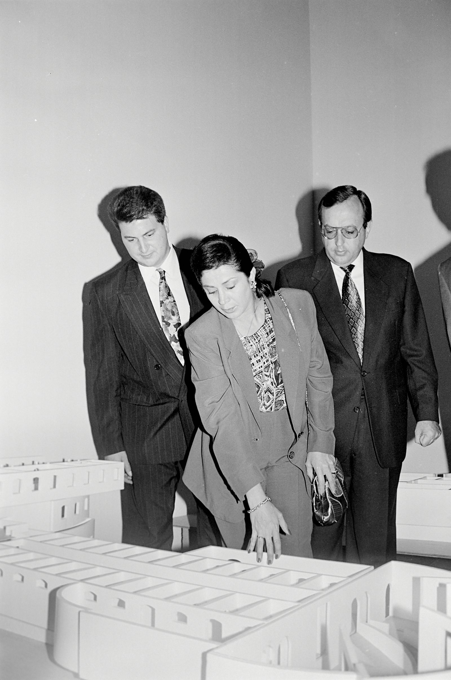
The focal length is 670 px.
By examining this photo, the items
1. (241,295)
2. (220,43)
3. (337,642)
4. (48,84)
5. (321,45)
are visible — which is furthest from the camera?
(321,45)

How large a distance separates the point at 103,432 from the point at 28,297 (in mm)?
591

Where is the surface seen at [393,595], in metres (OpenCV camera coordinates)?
(0.29, 0.44, 1.14)

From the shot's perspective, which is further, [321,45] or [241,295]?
[321,45]

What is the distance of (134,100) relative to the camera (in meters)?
3.00

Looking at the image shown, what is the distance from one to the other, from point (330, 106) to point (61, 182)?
8.17 ft

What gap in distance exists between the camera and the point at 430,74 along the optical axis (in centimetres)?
397

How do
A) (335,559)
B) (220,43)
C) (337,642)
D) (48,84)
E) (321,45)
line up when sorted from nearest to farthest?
(337,642)
(335,559)
(48,84)
(220,43)
(321,45)

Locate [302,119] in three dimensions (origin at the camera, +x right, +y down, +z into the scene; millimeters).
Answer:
(513, -1479, 4484)

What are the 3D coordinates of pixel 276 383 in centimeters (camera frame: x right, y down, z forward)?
(14, 12, 182)

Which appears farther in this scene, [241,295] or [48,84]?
[48,84]

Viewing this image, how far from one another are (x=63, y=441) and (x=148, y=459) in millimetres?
483

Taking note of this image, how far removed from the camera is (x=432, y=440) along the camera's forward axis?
2203 millimetres

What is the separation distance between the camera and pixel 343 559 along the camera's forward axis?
2.51 meters

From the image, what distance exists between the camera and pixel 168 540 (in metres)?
2.39

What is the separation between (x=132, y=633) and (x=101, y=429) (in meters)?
1.49

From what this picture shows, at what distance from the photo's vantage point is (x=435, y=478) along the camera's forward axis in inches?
103

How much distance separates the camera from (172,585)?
112cm

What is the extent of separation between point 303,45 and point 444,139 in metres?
1.26

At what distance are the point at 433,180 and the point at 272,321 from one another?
8.37ft

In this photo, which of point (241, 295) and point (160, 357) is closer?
point (241, 295)

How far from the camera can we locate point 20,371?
8.07 feet

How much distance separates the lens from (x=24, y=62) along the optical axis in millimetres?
2463
